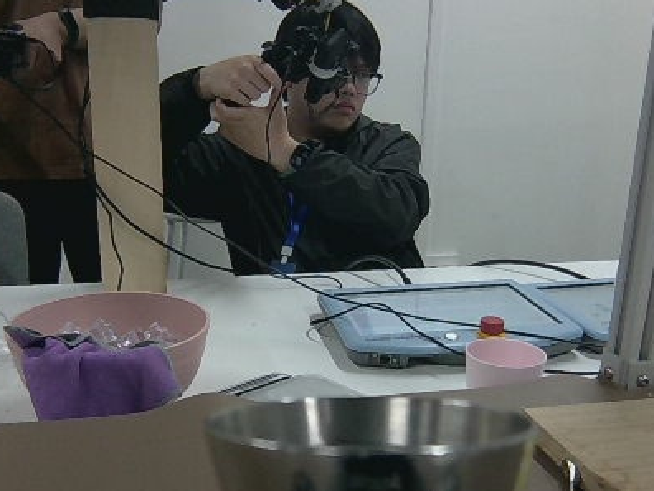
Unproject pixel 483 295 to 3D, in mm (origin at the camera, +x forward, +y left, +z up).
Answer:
(1079, -217, -70)

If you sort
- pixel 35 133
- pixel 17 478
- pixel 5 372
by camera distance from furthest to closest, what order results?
pixel 35 133 > pixel 5 372 > pixel 17 478

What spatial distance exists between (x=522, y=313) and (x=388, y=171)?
1.657 feet

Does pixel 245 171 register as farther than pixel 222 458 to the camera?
Yes

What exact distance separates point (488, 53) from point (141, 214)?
1.80 meters

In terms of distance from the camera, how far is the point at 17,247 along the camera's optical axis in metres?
1.29

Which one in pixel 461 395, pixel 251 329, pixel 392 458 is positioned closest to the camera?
pixel 392 458

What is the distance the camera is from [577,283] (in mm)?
1154

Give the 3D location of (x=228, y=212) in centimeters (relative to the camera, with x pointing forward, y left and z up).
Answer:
(145.1, 18.6, 6.2)

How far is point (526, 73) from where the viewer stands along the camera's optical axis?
8.693 ft

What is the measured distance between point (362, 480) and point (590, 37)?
9.164 feet

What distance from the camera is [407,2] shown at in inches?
98.83

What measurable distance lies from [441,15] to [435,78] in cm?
19.7

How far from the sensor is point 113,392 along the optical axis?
0.65m

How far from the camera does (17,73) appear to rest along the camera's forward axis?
1.25 meters

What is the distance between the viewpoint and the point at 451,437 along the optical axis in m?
0.18

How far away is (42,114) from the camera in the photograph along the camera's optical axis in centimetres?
141.4

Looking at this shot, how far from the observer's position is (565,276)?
1250 millimetres

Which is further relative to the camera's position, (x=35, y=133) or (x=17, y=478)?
(x=35, y=133)

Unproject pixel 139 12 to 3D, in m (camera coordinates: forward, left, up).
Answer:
(1.045, 0.254, 0.315)

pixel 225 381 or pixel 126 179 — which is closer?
pixel 225 381

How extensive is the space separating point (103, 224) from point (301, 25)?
41.9cm

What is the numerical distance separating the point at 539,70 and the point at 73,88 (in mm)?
1761
